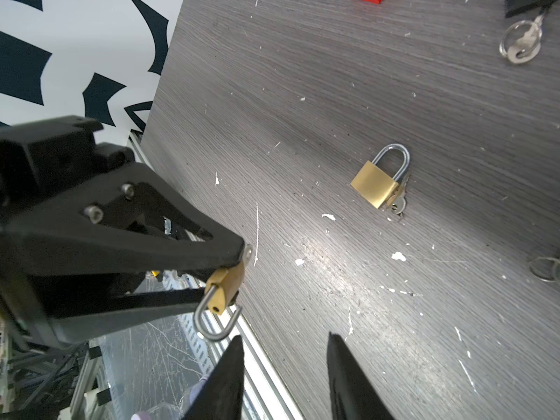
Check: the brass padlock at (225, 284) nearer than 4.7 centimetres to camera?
no

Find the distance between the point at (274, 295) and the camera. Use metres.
Somewhere near 0.287 metres.

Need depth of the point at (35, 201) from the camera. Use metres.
0.095 metres, roughly.

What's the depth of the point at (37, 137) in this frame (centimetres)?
Maybe 9.8 centimetres.

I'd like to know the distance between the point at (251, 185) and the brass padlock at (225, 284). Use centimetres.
Close to 22.6 centimetres.

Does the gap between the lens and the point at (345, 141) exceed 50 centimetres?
no

